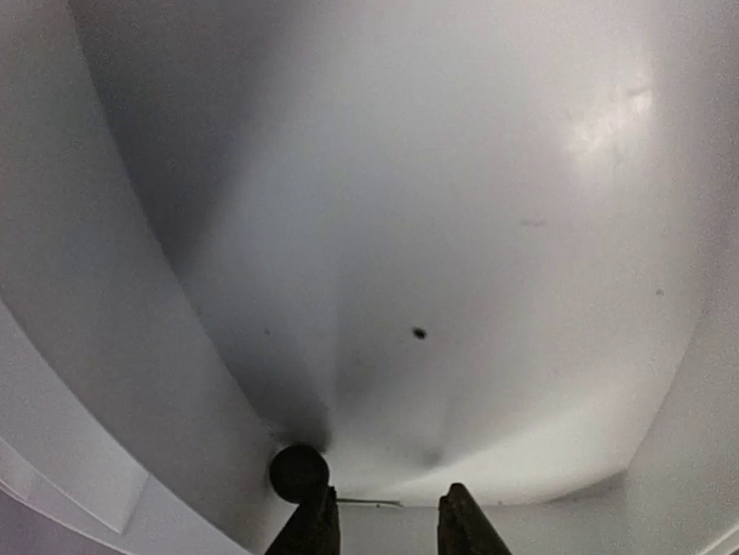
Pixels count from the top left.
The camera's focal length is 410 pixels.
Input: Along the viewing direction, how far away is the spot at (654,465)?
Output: 8.1 cm
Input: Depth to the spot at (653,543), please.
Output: 7.7 cm
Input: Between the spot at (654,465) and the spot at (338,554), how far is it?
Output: 9.0 cm
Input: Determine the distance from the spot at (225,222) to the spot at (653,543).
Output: 13.2 cm
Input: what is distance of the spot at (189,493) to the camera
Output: 7.2 cm
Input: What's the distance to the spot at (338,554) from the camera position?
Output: 9.6 cm
